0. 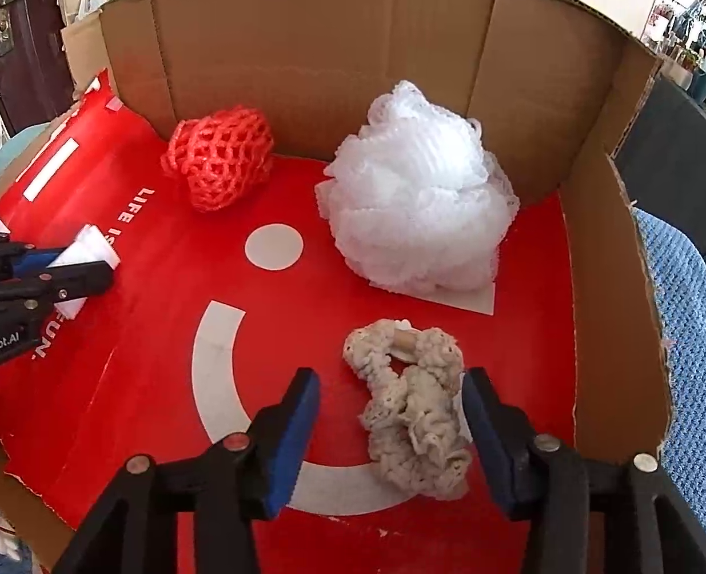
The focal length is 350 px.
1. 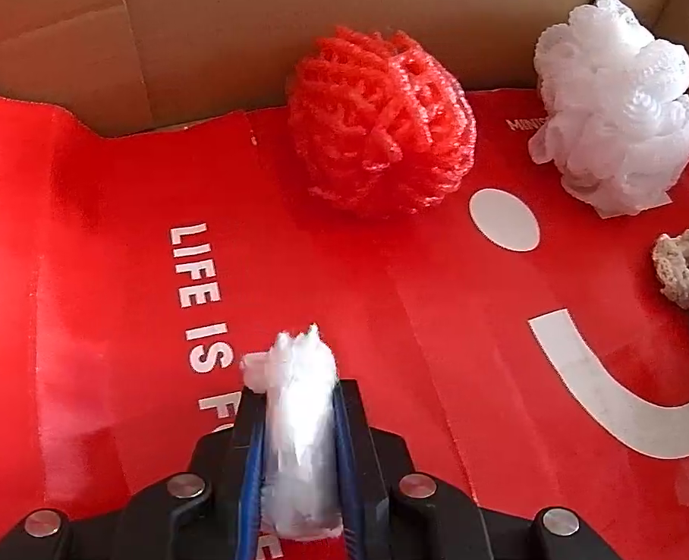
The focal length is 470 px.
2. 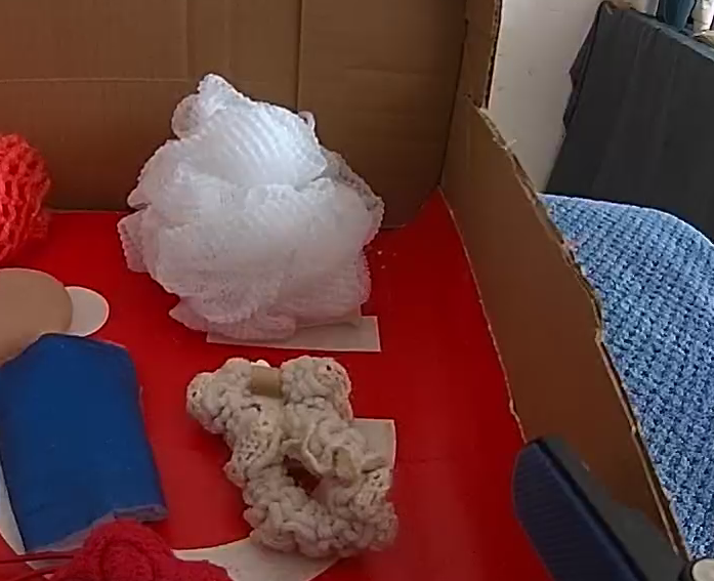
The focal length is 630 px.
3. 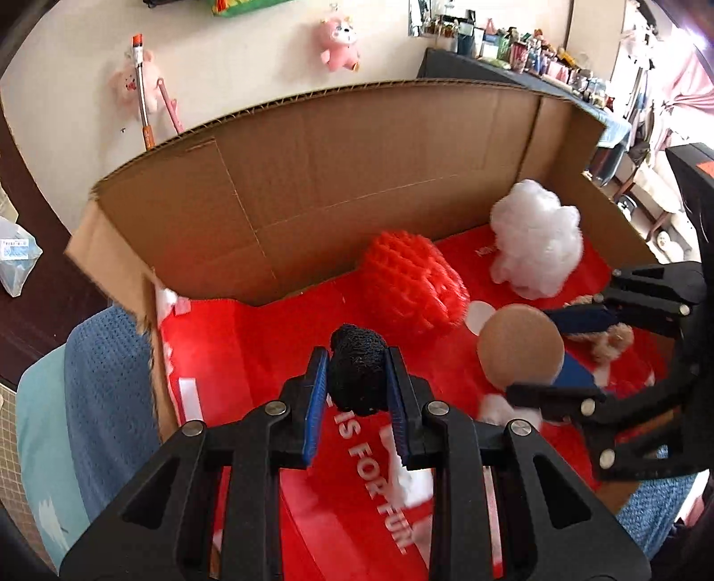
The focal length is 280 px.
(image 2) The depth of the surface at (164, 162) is 209 millimeters.
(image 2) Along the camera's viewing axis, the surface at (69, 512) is 142 millimeters out.
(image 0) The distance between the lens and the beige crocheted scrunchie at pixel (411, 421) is 112 millimeters.
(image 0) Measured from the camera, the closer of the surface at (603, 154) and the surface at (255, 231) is the surface at (603, 154).
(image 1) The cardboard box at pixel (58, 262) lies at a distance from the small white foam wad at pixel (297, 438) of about 93 millimeters.
